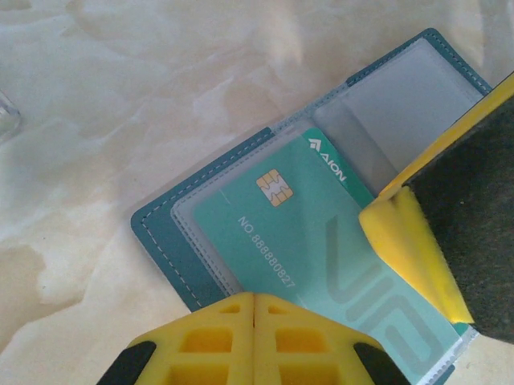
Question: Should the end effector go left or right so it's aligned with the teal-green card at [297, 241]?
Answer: right

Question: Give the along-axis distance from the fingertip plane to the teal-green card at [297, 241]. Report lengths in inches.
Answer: 0.7 inches

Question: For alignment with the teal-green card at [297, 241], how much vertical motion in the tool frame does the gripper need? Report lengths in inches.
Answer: up 0.5 inches

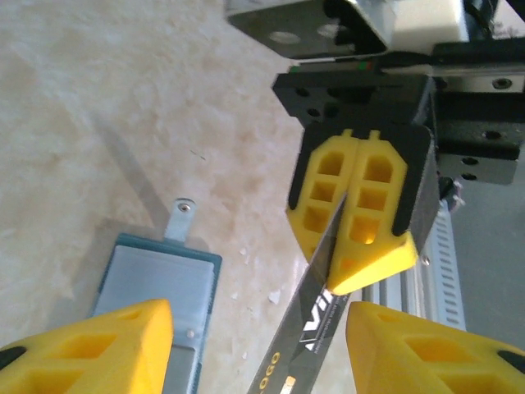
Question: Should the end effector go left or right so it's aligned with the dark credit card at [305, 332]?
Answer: right

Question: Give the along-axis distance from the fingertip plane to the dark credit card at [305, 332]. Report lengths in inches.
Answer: 0.7 inches

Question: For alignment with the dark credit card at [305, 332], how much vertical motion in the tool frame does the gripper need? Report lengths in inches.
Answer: down 1.1 inches

